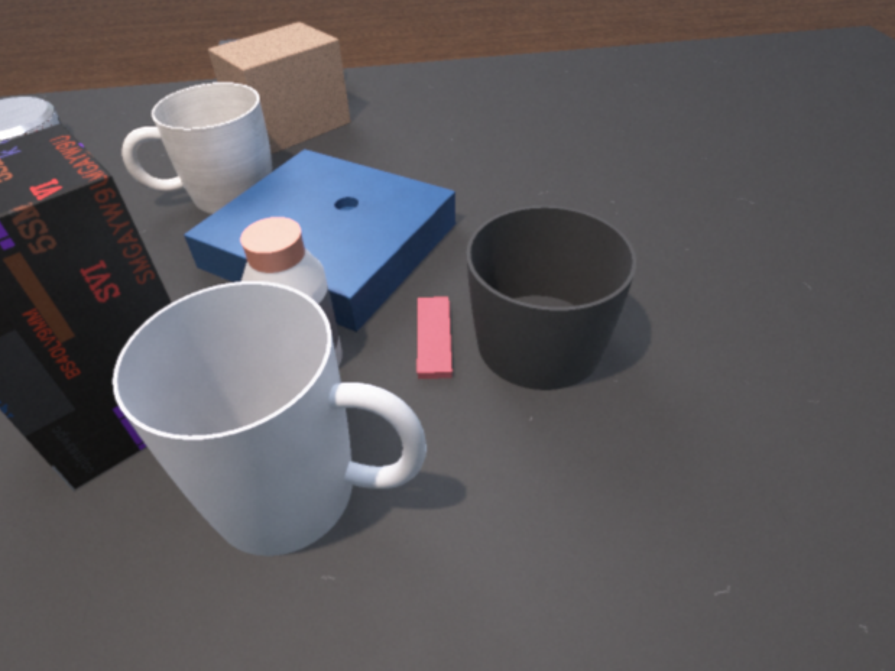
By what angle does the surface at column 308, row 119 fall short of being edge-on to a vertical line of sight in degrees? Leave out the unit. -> 0
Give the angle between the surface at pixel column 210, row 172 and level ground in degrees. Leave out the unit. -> 86
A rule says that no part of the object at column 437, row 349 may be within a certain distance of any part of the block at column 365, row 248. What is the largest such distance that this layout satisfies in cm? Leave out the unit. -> 2.2
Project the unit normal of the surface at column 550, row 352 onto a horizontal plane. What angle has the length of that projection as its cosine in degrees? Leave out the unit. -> 6
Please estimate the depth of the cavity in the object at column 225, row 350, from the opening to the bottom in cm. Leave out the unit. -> 10.0
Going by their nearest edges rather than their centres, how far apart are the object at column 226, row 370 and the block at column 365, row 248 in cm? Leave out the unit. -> 7.5
